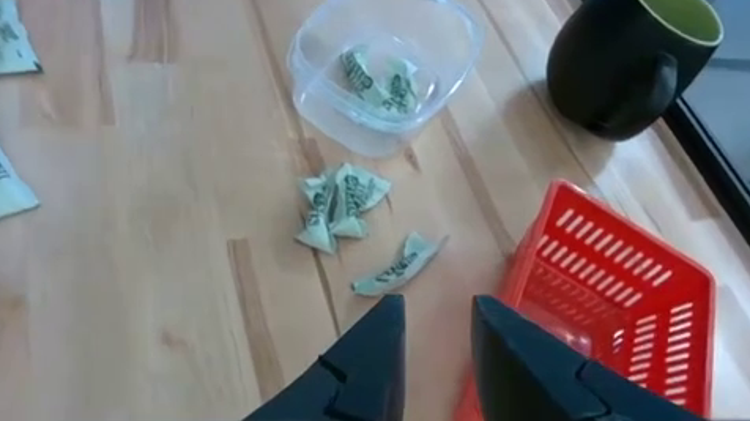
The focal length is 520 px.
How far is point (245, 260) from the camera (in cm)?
26.7
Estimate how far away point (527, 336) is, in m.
0.09
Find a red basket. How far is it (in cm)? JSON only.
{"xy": [608, 287], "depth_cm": 32.7}
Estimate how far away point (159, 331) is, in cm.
23.5
